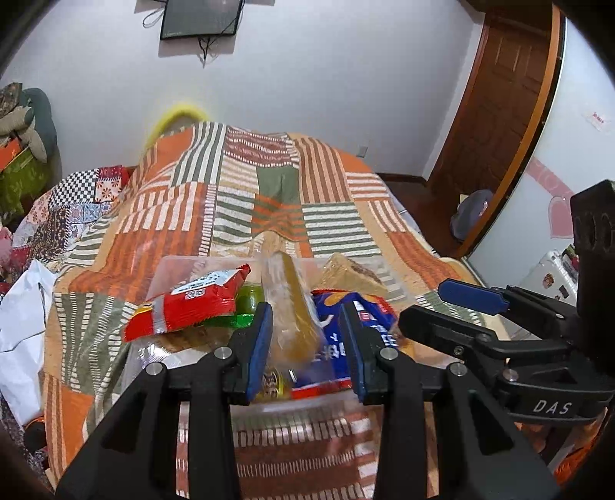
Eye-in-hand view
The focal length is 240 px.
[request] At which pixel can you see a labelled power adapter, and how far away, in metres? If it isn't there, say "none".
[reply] none
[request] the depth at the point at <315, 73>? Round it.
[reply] 1.14 meters
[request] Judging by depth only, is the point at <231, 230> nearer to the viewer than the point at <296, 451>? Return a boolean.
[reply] false
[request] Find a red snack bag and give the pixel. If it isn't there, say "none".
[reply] <188, 304>
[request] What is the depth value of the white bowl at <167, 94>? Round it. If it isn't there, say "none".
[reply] none
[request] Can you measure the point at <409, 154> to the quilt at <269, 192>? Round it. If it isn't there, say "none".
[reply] 1.91 meters
